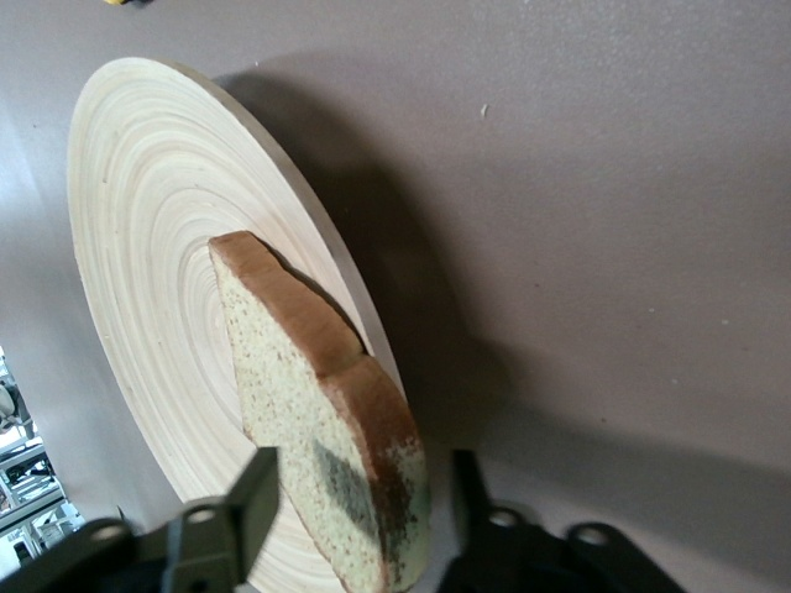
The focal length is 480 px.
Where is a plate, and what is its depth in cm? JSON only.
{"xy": [162, 234], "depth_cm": 27.2}
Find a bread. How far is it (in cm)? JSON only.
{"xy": [333, 433], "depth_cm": 14.1}
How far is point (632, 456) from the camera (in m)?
0.15
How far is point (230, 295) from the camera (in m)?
0.20
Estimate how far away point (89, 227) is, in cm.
30.0
